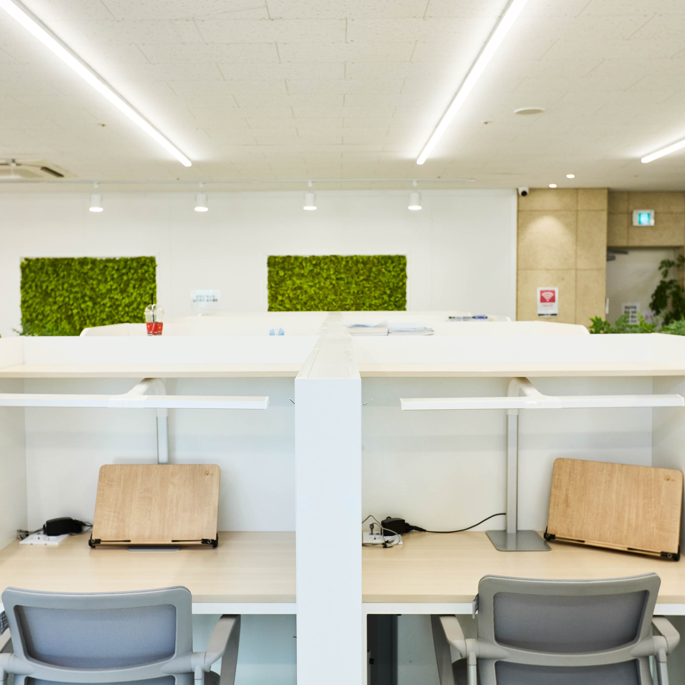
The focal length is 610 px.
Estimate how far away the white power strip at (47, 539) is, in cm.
227.0
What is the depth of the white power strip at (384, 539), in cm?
219.9
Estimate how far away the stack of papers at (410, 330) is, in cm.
318.9
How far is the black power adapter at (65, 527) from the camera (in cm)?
231.2
